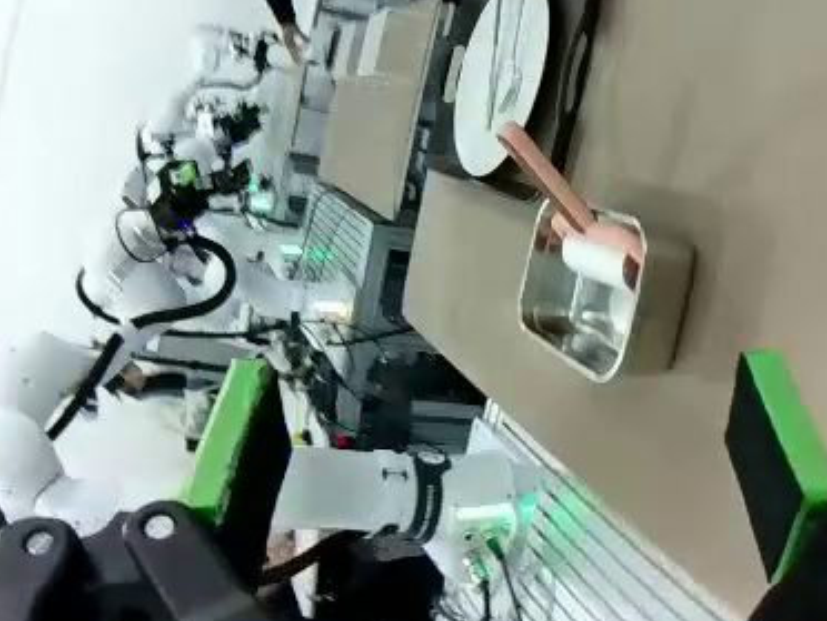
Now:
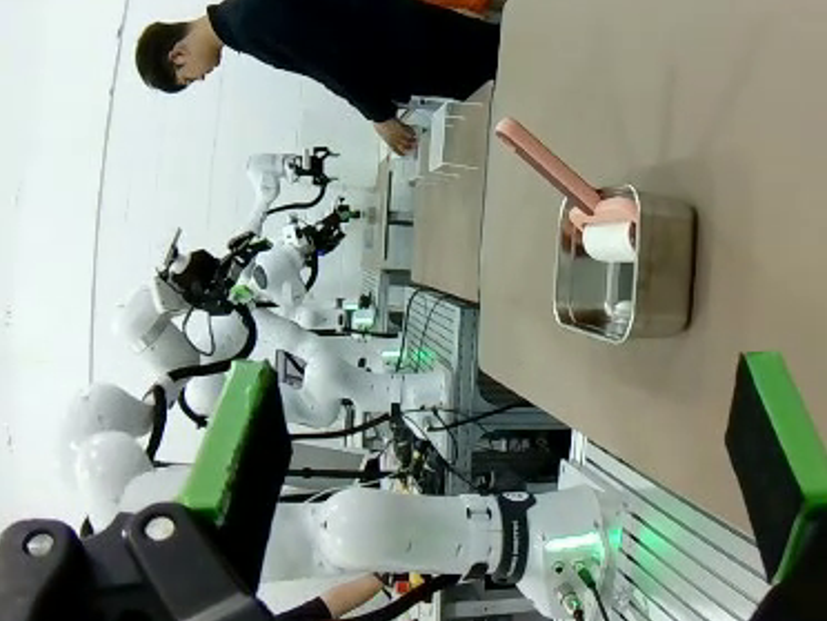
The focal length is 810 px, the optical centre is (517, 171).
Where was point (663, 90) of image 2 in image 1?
[675, 108]
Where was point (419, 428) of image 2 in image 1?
[316, 339]
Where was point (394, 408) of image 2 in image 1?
[293, 316]
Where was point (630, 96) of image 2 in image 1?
[631, 98]
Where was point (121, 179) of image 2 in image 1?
[35, 23]
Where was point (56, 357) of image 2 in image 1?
out of view
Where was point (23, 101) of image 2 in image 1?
out of view
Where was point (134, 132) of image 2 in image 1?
out of view
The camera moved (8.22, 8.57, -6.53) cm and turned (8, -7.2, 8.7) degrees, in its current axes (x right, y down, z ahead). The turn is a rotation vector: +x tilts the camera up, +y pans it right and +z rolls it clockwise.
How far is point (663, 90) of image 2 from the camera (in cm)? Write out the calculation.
In image 1: (675, 108)
Lens distortion: small
With the camera's turn undone = (675, 108) rotated by (-8, 7.2, -8.7) degrees = (780, 189)
Parallax in x = 780 - 663 = 117 px
Pixels from centre = 780 - 517 = 263 px
Depth = (focal length × move right - pixels from centre × move ahead) / parallax = (810 × 8.22 - 263 × (-6.53)) / 117 = (6658.2 - (-1717.39)) / 117 = 8375.59 / 117 = 71.6 cm
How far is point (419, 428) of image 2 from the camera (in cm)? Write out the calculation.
In image 1: (316, 339)
Lens distortion: too large to triangulate
Depth by eye ≈ 214.9 cm
